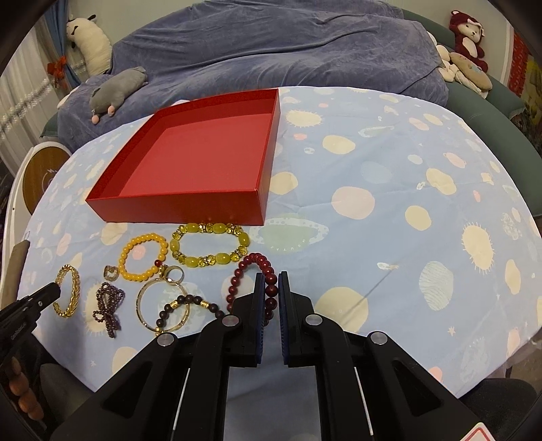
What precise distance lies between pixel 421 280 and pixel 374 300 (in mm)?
54

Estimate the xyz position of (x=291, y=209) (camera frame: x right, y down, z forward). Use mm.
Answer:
(20, -19, 213)

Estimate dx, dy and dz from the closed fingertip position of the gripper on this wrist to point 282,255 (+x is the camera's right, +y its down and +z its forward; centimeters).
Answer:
(0.8, -1.2, 5.6)

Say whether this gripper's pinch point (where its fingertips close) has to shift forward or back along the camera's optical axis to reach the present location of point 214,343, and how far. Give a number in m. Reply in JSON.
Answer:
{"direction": "back", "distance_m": 0.070}

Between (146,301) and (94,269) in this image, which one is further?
(94,269)

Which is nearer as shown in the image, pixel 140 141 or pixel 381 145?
pixel 381 145

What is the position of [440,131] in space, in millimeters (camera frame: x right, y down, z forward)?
(341, -196, 289)

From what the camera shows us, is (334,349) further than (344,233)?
No

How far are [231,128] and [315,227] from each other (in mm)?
233

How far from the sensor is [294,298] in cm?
9.2

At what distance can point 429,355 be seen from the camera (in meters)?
0.114

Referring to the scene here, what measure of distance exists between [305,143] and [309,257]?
0.560ft

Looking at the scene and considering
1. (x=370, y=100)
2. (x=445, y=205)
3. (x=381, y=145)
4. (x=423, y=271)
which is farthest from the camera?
(x=370, y=100)

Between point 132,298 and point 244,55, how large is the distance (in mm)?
1265

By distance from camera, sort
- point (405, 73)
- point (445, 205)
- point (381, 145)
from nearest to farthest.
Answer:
point (445, 205) → point (381, 145) → point (405, 73)

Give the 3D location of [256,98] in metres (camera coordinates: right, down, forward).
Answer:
(-0.026, -0.224, 0.314)

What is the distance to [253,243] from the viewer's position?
0.640 feet

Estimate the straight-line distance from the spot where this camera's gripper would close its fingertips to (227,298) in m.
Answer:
0.059

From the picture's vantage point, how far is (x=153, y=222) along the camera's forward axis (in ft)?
0.726

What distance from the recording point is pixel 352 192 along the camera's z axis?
0.217 metres

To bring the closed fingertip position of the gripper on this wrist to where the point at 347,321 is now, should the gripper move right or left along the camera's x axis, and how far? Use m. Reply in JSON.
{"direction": "right", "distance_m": 0.058}

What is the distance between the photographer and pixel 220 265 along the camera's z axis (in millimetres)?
187

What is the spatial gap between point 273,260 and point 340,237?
6.6 centimetres

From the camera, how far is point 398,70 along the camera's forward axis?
25.99 inches

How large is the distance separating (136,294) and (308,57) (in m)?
1.131

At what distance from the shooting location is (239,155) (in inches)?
10.71

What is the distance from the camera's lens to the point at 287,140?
28.1 cm
